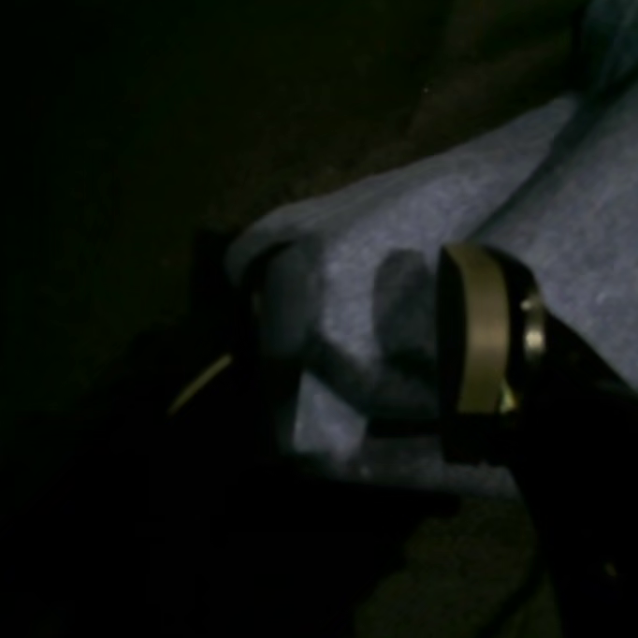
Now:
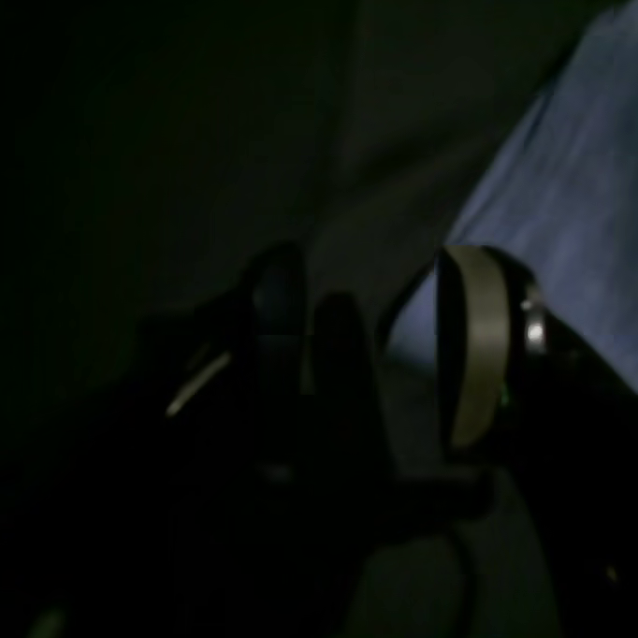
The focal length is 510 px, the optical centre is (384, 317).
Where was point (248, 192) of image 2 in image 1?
[347, 52]
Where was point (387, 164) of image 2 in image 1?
[511, 27]
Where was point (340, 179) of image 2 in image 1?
[453, 42]
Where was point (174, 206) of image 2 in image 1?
[266, 64]
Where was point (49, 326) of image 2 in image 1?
[133, 186]
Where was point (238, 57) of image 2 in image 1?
out of view
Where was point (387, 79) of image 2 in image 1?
out of view
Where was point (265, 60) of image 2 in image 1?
out of view
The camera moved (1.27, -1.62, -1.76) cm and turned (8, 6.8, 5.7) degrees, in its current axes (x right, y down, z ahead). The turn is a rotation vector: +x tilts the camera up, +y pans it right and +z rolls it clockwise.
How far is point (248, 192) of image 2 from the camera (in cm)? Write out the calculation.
Same point in image 1: (347, 52)
Lens distortion: small
Corrected for the turn = (347, 52) rotated by (-8, -6.8, -5.7) degrees = (268, 141)
Shift in y = 141 - 192 = -51 px
Pixels from centre = 141 - 317 = -176 px
Depth = (focal length × move down - pixels from centre × move ahead) / shift = (510 × (-1.62) - (-176) × (-1.76)) / (-51) = (-826.2 - 309.76) / (-51) = -1135.96 / (-51) = 22.3 cm
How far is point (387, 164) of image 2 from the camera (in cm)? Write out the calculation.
Same point in image 1: (511, 27)
Lens distortion: small
Corrected for the turn = (511, 27) rotated by (-8, -6.8, -5.7) degrees = (419, 112)
Shift in y = 112 - 164 = -52 px
Pixels from centre = 112 - 317 = -205 px
Depth = (focal length × move down - pixels from centre × move ahead) / shift = (510 × (-1.62) - (-205) × (-1.76)) / (-52) = (-826.2 - 360.8) / (-52) = -1187 / (-52) = 22.8 cm
